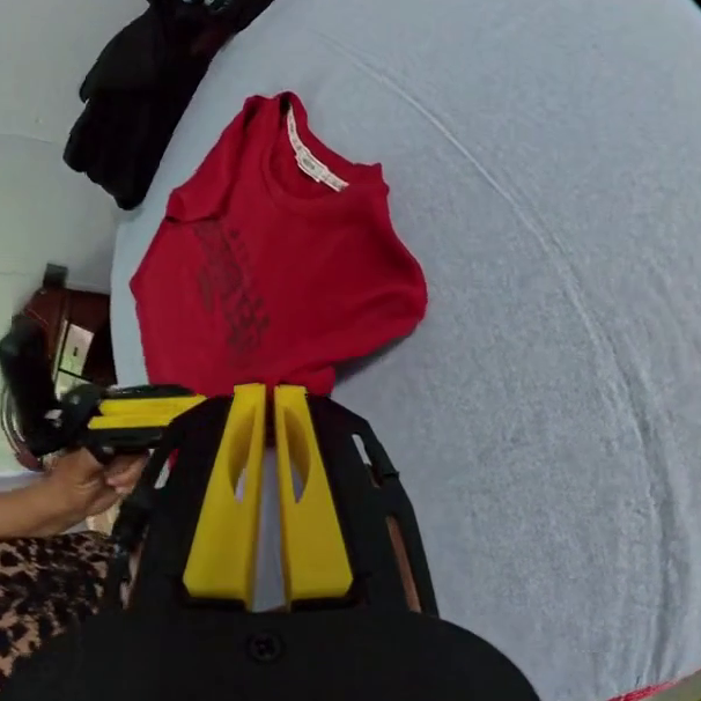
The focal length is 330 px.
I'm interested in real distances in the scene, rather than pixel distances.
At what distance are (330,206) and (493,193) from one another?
0.117 meters

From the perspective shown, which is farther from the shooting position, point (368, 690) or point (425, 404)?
point (425, 404)

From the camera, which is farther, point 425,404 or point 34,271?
point 34,271

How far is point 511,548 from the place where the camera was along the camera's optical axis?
6.05 inches

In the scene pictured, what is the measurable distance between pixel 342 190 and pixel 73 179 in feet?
3.091

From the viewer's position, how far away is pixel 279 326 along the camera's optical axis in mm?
266

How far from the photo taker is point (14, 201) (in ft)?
1.818

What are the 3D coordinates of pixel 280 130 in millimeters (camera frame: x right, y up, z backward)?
(-59, 232, -298)

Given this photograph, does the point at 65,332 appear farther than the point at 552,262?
Yes

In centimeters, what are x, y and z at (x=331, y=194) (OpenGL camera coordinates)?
(-1.0, 12.1, -24.3)

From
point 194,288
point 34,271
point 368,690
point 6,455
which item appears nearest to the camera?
point 368,690

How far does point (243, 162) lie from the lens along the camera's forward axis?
1.070 feet

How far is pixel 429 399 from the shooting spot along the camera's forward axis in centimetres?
19.6

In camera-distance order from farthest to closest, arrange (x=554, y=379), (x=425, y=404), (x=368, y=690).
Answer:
(x=425, y=404) → (x=554, y=379) → (x=368, y=690)

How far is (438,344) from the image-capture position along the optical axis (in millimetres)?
197

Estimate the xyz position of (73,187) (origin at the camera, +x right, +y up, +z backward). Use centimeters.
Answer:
(-75.3, 51.9, -66.1)

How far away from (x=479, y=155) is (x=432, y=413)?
6.61 inches

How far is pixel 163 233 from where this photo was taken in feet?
1.409

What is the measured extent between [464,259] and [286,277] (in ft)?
0.466

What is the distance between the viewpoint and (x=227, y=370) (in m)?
0.305

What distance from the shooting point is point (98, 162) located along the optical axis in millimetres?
435

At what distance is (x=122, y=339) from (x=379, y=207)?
0.547 meters

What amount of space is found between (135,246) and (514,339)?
2.093 feet
